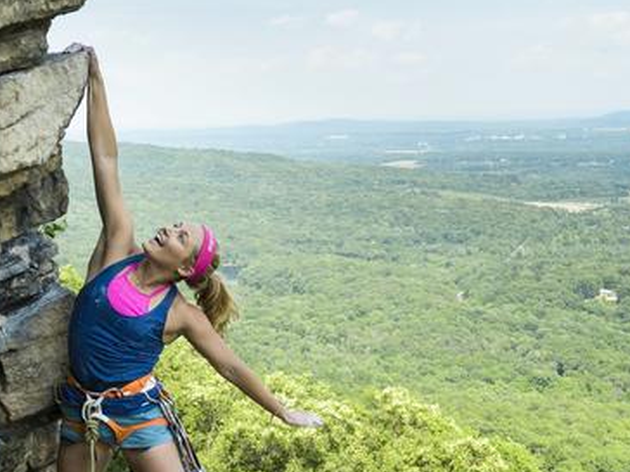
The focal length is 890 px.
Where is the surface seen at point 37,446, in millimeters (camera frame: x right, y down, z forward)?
(-2052, 1563, 6588)

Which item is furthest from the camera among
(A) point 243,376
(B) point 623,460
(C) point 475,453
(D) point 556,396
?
(D) point 556,396

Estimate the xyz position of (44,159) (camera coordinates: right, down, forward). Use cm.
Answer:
(-178, -50, 596)

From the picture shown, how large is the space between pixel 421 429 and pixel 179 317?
15.3 m

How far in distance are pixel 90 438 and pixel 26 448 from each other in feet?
2.49

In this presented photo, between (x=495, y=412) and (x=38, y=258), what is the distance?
59093mm

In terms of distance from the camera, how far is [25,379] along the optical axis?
625 centimetres

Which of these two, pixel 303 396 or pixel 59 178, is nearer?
pixel 59 178

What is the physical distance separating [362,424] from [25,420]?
1331 centimetres

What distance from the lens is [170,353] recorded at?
21.7 metres

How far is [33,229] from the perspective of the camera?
6.62 m

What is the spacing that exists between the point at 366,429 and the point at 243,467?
11.5ft

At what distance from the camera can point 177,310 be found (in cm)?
594

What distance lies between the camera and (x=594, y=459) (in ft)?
175

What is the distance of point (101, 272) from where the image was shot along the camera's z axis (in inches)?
237

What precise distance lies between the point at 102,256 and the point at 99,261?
0.06m

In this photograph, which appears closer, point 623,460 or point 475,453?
point 475,453

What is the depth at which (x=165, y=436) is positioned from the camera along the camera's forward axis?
19.9ft

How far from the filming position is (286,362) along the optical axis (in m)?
78.3

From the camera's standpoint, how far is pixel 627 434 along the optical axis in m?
62.2

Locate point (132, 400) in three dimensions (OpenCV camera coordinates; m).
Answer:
(-1.21, 1.09, 5.90)

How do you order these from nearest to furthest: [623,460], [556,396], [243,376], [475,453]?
[243,376] → [475,453] → [623,460] → [556,396]

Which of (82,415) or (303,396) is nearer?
(82,415)
